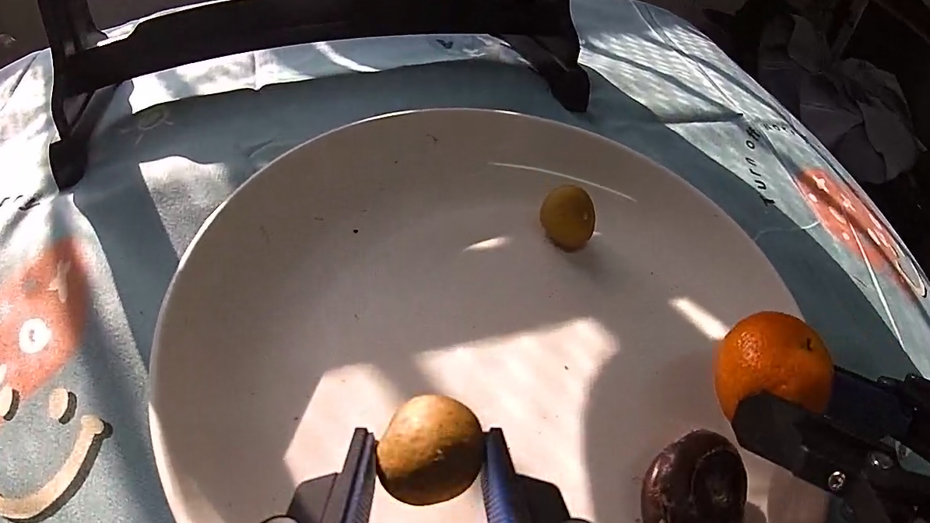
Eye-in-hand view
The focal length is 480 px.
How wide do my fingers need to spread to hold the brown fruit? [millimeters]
About 26mm
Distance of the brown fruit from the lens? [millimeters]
About 110mm
